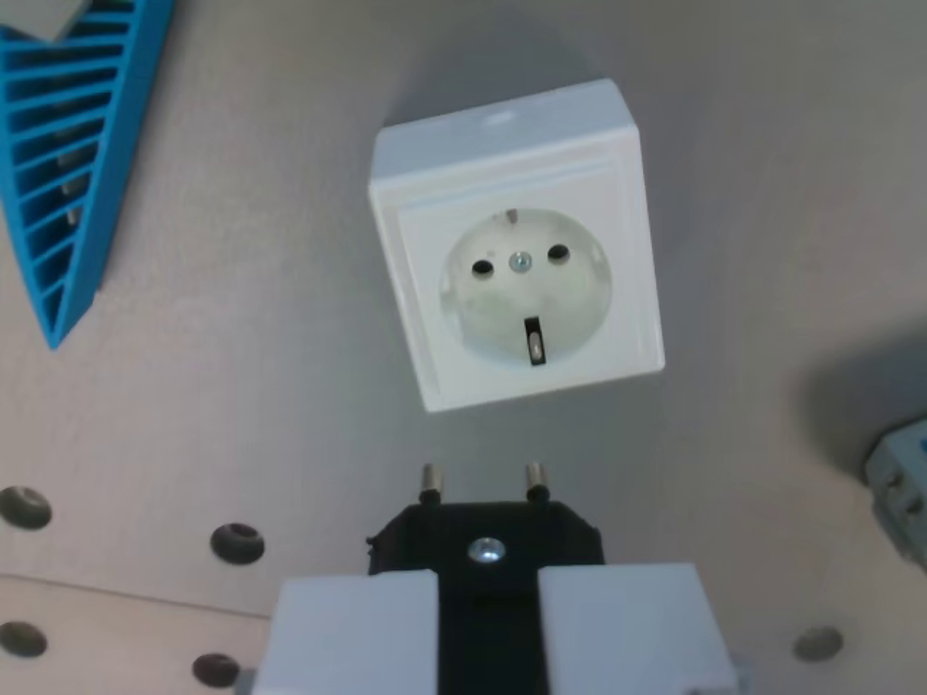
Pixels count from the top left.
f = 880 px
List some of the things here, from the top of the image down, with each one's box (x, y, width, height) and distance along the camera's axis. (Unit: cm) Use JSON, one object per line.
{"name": "blue plastic crate", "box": [0, 0, 174, 349], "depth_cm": 20.8}
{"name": "white power socket", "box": [369, 80, 294, 331], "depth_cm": 21.1}

